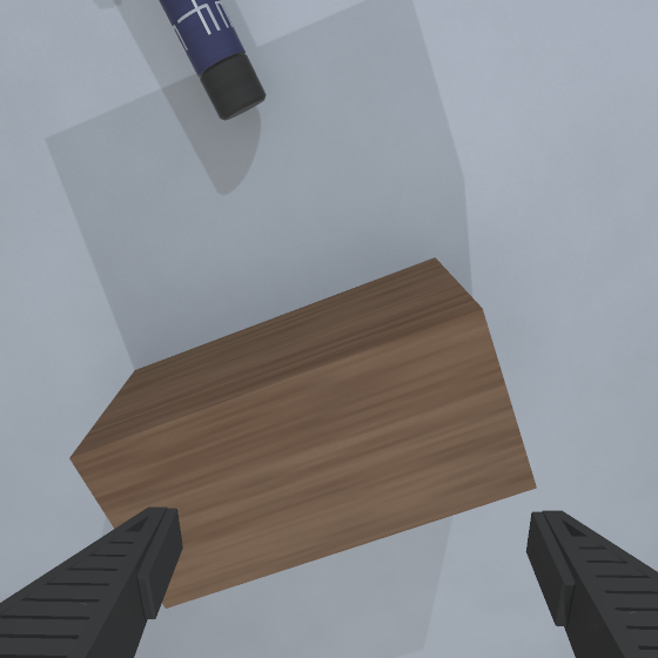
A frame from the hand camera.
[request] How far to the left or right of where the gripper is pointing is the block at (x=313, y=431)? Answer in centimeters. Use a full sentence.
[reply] The left-right offset of the block at (x=313, y=431) with respect to the end effector is 1.0 cm to the left.
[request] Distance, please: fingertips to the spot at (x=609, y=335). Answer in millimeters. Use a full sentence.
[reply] Measured at the fingertips, my distance to the spot at (x=609, y=335) is 132 mm.
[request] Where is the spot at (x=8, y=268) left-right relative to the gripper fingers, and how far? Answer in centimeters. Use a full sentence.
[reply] The left-right offset of the spot at (x=8, y=268) with respect to the end effector is 11.6 cm to the left.
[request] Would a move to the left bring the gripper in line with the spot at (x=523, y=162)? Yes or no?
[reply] No.
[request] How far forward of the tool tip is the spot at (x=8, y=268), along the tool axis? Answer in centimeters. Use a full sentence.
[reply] The axial distance from the jaws to the spot at (x=8, y=268) is 8.2 cm.
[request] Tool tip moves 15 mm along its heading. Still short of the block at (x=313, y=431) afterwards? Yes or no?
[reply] Yes.
